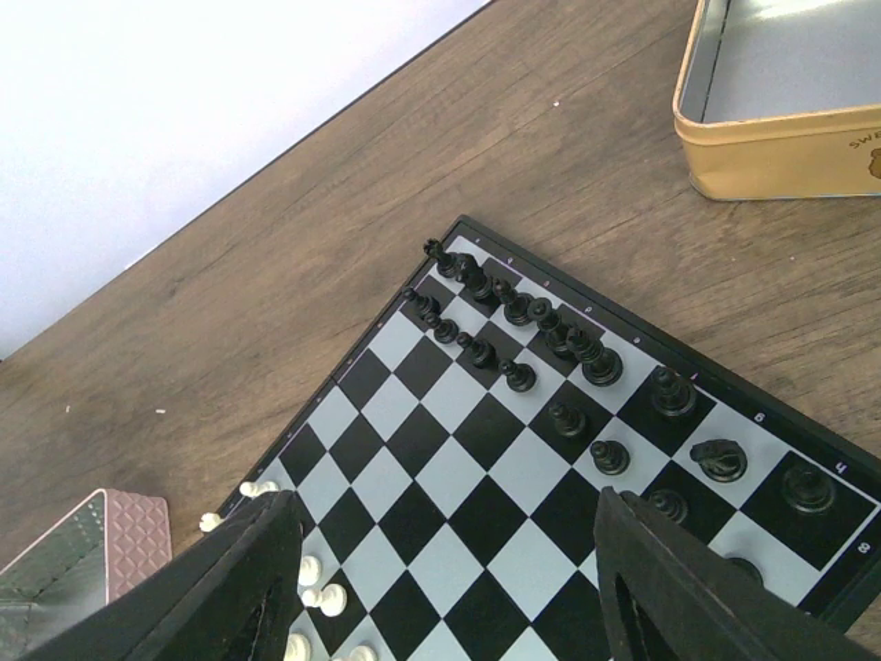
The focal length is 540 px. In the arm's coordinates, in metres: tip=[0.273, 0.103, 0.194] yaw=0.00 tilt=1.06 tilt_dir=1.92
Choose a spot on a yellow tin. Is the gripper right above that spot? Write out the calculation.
Yellow tin: at (778, 88)
Going straight down, the gripper lands at: (667, 592)
Error right in the image ≈ 0.110 m
Error up in the image ≈ 0.250 m
Image right, in the arm's axes = (cos(yaw), sin(yaw)) = (cos(0.00), sin(0.00)) = (1.000, 0.000)
Image up, in the arm's axes = (-sin(yaw), cos(yaw)) = (0.000, 1.000)
Move = error right × image right + error up × image up = 0.110 × (1.000, 0.000) + 0.250 × (0.000, 1.000) = (0.110, 0.250) m
Target = tip + move = (0.273, 0.103) + (0.110, 0.250) = (0.383, 0.353) m
Length of the move = √(0.110² + 0.250²) = 0.273 m
Lined up (within 0.02 m)? 0.273 ≥ 0.02, so no
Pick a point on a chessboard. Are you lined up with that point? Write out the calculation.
Chessboard: at (448, 462)
Going straight down, the gripper lands at: (667, 592)
Error right in the image ≈ -0.097 m
Error up in the image ≈ 0.066 m
Image right, in the arm's axes = (cos(yaw), sin(yaw)) = (cos(0.00), sin(0.00)) = (1.000, 0.000)
Image up, in the arm's axes = (-sin(yaw), cos(yaw)) = (0.000, 1.000)
Move = error right × image right + error up × image up = -0.097 × (1.000, 0.000) + 0.066 × (0.000, 1.000) = (-0.097, 0.066) m
Target = tip + move = (0.273, 0.103) + (-0.097, 0.066) = (0.176, 0.169) m
Length of the move = √((-0.097)² + 0.066²) = 0.117 m
Lined up (within 0.02 m)? 0.117 ≥ 0.02, so no
